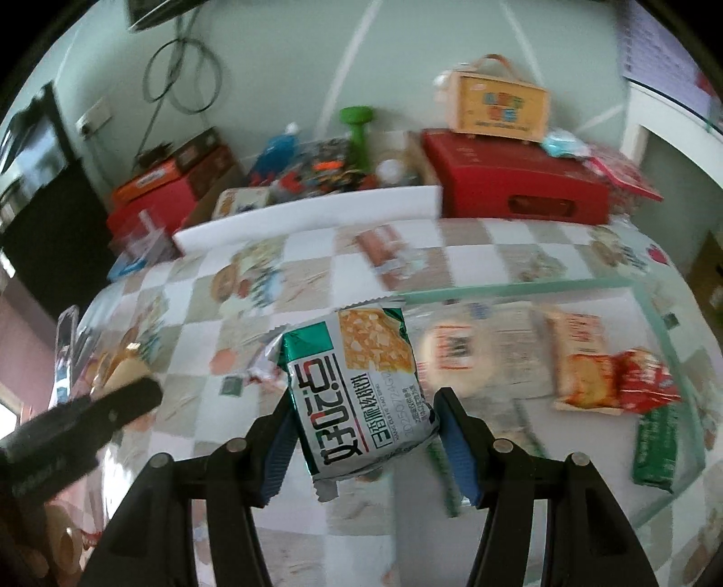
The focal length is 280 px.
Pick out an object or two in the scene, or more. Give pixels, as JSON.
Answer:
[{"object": "clear glass tray", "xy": [519, 286]}]

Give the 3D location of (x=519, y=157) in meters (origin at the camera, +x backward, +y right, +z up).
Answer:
(-0.381, 0.275, 0.288)

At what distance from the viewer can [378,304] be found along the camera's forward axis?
0.373ft

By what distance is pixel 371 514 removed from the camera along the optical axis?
15.6 cm

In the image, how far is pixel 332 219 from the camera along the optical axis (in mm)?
356

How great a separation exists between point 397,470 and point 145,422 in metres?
0.255

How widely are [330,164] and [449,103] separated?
27.8 cm

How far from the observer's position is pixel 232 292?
29.3 centimetres

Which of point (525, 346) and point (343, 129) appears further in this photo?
point (343, 129)

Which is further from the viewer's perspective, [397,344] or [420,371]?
[420,371]

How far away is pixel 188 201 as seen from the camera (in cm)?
42.6

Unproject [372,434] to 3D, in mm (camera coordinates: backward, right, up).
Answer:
(-95, 2, -42)

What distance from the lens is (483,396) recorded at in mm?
187

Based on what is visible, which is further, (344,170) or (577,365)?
(344,170)

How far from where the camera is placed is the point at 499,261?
27.7cm

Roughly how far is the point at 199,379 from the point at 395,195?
31.5 centimetres

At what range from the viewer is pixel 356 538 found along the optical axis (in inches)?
5.74

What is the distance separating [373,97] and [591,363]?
0.606 m
